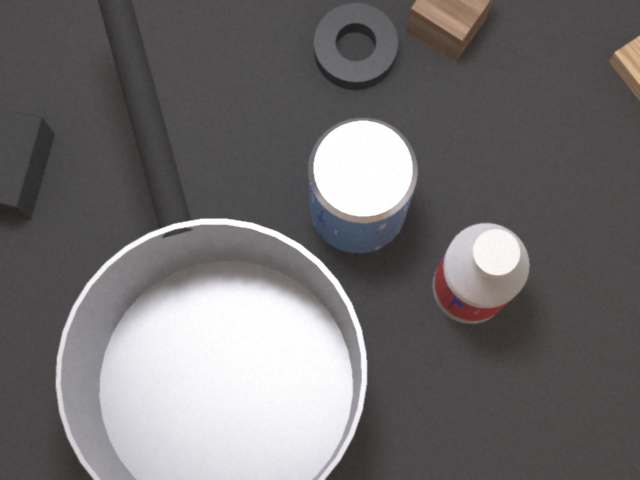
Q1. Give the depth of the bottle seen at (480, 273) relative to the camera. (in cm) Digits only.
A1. 71.3

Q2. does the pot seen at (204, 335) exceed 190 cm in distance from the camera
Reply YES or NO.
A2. NO.

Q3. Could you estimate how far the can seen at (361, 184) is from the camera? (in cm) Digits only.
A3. 73.4

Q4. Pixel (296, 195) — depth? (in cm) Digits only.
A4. 84.6

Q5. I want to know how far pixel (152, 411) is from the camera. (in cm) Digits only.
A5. 80.7

